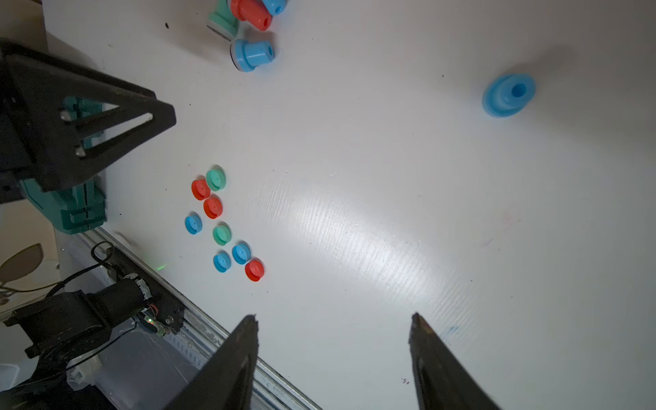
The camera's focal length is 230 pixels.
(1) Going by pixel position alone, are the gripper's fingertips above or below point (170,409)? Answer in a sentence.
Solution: In the image, the gripper's fingertips are above point (170,409).
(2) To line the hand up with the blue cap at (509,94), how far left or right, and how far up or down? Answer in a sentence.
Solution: Shift 10.8 centimetres right and 7.9 centimetres up.
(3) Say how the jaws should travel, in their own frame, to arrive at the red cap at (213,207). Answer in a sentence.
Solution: It's 16.4 centimetres left, 5.6 centimetres down and 20.7 centimetres forward in the gripper's frame.
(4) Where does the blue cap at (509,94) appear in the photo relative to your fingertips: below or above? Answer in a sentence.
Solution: In the photo, the blue cap at (509,94) is above the fingertips.
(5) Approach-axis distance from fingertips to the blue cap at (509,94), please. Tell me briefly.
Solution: Still 9.4 centimetres.
